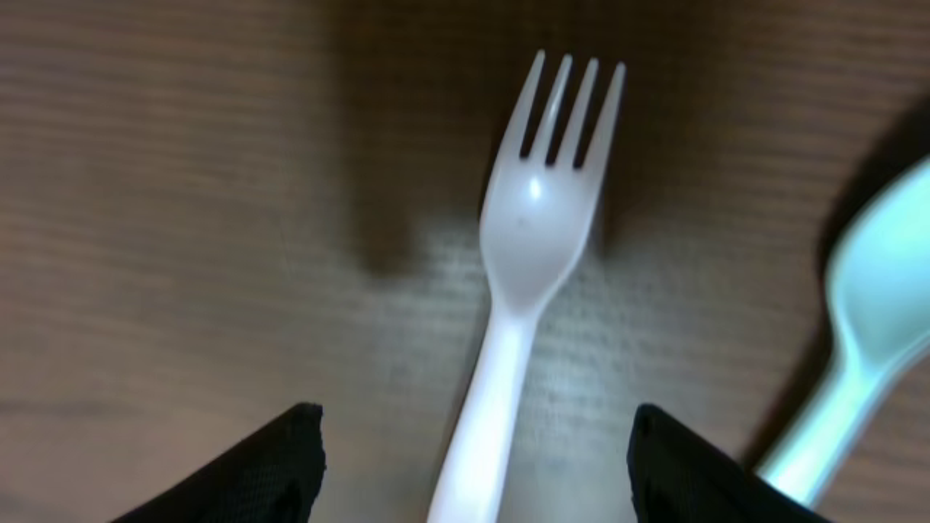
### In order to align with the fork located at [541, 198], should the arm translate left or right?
right

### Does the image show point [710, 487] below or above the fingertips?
below

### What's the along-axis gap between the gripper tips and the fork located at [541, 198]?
3.5 cm

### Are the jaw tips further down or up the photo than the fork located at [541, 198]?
down

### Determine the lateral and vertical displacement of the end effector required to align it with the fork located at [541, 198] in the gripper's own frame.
right by 1.8 cm / up by 3.7 cm

